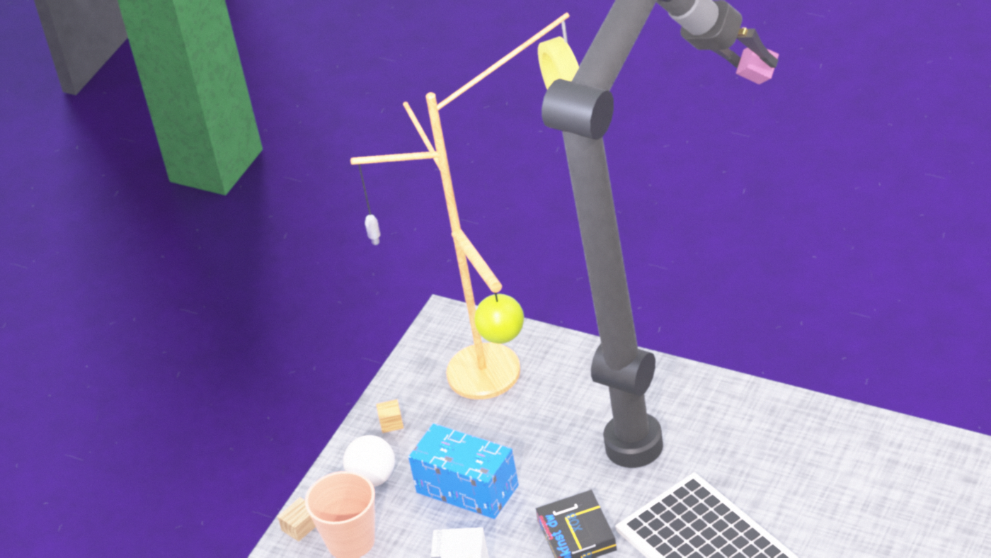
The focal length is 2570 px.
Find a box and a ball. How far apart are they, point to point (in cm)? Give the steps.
Box: pixel (576, 527), depth ≈ 322.4 cm
Ball: pixel (499, 319), depth ≈ 319.6 cm
Offset in the image plane ≈ 27.8 cm
Depth offset = 322.4 - 319.6 = 2.8 cm
Total distance = √(offset in the image plane² + depth offset²) = √(27.8² + 2.8²) = 27.9 cm
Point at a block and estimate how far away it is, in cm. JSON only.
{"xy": [296, 520], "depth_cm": 329.3}
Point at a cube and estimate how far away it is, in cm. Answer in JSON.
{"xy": [754, 66], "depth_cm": 335.4}
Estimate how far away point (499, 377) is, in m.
3.45
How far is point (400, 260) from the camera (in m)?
4.78
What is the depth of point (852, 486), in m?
3.25
